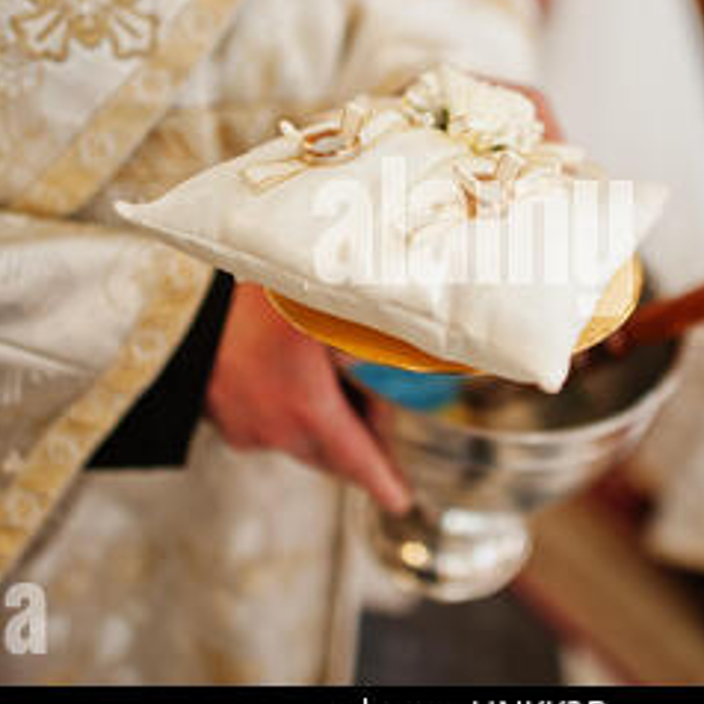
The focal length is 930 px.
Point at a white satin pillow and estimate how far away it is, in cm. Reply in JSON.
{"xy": [424, 223], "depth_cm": 33.0}
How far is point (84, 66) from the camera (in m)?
0.452
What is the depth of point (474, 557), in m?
0.622
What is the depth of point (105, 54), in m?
0.453
